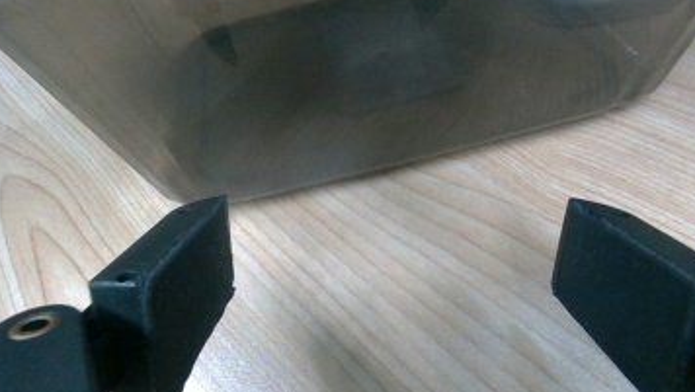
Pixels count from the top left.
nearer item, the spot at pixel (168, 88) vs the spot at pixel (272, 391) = the spot at pixel (168, 88)
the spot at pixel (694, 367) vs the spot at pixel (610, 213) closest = the spot at pixel (694, 367)
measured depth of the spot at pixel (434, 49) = 9.4 cm
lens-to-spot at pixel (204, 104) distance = 9.5 cm
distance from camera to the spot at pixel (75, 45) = 7.8 cm
